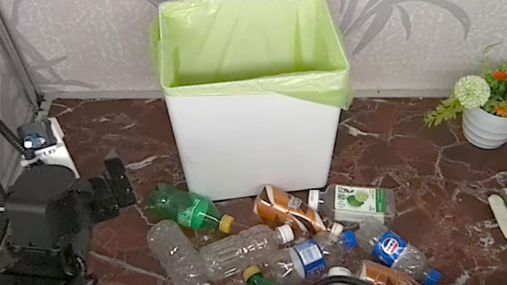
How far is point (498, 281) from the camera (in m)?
0.96
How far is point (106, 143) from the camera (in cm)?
116.2
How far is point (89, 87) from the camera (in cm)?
127.0
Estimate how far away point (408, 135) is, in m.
1.18
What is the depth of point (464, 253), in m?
0.99
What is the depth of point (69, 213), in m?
0.54
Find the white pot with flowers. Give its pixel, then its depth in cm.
(490, 105), 104.6 cm
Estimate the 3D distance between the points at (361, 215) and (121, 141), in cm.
52.7
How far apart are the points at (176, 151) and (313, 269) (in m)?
0.31
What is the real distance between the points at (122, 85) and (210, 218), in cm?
45.6
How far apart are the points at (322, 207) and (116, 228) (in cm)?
38.5
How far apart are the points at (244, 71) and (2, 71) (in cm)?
52.7
